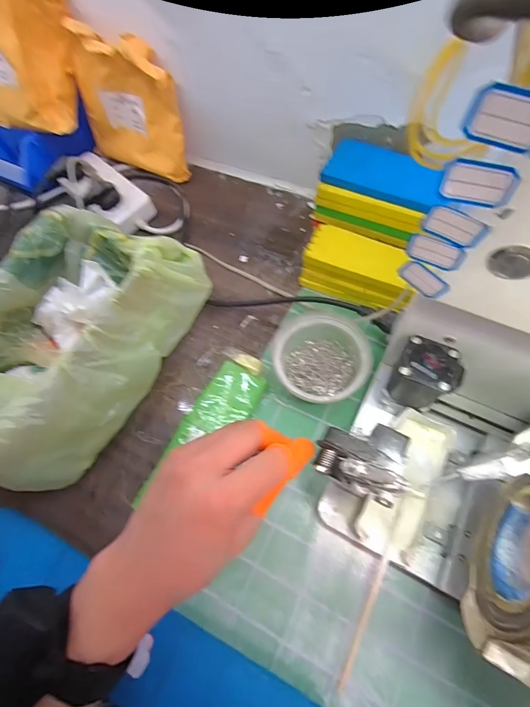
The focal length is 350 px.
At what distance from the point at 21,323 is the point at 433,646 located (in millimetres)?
503

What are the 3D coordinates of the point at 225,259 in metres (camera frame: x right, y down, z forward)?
(-0.054, -0.128, 0.479)

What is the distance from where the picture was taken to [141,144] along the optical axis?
0.535 m

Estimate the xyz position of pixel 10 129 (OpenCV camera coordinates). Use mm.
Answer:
(-386, -339, 531)

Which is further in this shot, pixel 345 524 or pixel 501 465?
pixel 345 524

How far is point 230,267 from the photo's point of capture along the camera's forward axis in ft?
1.555

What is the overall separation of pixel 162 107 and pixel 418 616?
2.080 ft

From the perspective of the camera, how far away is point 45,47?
45.9cm

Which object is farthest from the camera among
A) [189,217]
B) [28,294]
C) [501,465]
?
[189,217]

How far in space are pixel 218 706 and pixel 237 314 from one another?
14.55 inches

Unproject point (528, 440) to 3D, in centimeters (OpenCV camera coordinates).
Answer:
(15.9, 5.3, 21.2)

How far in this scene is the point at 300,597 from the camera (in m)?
0.314

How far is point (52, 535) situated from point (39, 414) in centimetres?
13.4

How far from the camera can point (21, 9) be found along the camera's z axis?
1.410 feet

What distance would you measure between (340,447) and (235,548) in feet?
0.308

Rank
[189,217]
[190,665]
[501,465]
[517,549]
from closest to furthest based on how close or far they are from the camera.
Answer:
[501,465], [517,549], [190,665], [189,217]

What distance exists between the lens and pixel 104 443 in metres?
0.369

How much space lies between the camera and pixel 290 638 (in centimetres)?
30.1

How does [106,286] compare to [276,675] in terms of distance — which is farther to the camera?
[106,286]

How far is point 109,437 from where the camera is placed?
0.371 metres

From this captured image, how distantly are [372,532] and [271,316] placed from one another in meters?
0.260

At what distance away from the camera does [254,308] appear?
1.468 ft

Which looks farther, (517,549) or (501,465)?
(517,549)
